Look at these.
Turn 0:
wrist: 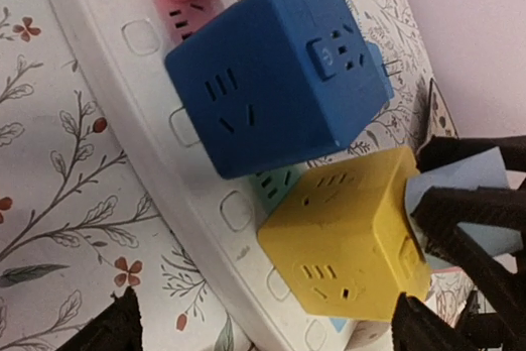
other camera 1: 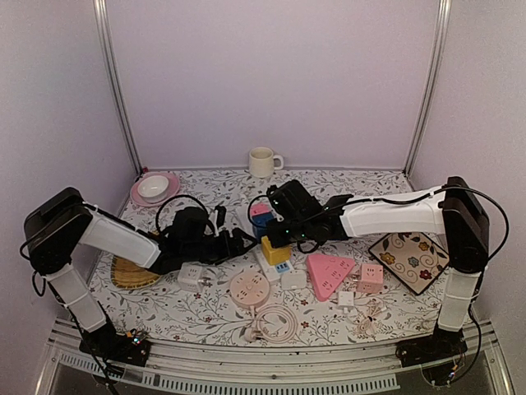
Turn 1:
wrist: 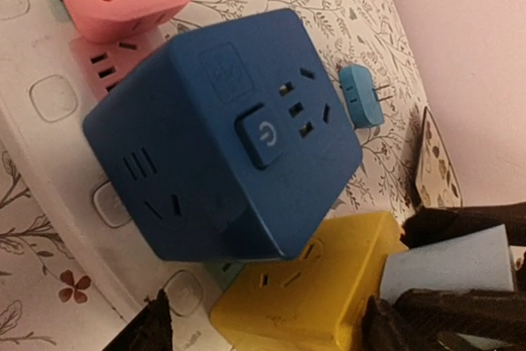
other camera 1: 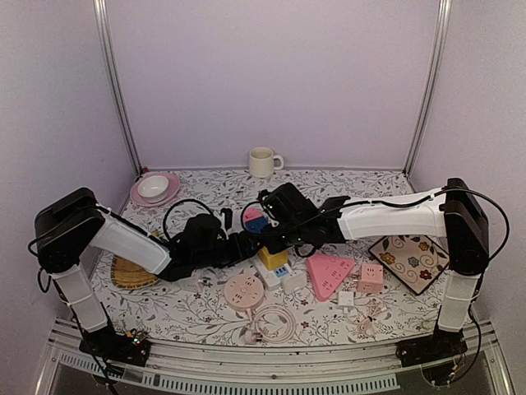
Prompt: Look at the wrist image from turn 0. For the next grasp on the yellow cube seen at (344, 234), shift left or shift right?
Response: right

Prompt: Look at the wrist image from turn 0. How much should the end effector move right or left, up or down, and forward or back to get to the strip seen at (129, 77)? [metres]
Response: left by 0.053, up by 0.057, forward by 0.059

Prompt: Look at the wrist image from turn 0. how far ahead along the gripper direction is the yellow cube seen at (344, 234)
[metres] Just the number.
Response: 0.033

